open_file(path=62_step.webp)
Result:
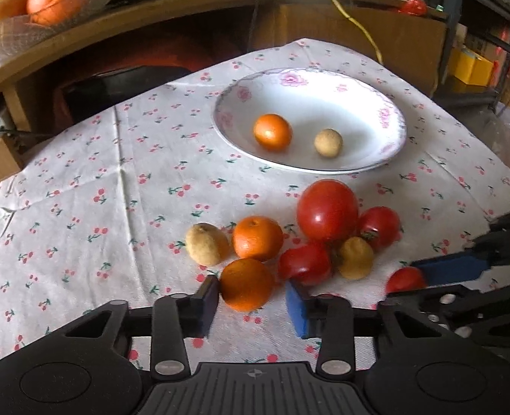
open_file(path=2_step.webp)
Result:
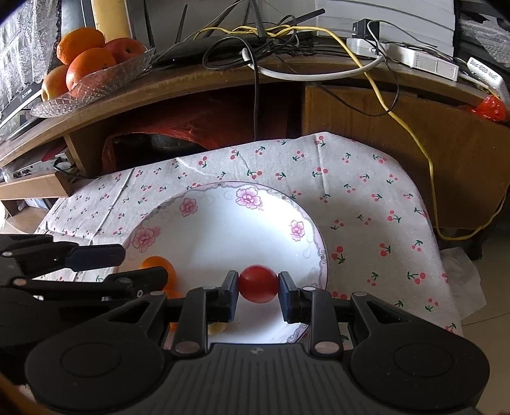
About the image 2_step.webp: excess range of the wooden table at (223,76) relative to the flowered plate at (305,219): 4.8 centimetres.
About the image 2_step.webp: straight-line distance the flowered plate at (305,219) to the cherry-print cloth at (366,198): 9.4 centimetres.
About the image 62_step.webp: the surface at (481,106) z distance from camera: 79.1 centimetres.
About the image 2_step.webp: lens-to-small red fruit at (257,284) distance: 13.2 centimetres.
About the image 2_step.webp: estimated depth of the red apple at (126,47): 26.4 centimetres.
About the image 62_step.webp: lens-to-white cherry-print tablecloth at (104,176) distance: 24.8 centimetres.
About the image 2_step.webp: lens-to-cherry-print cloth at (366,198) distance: 23.8 centimetres.
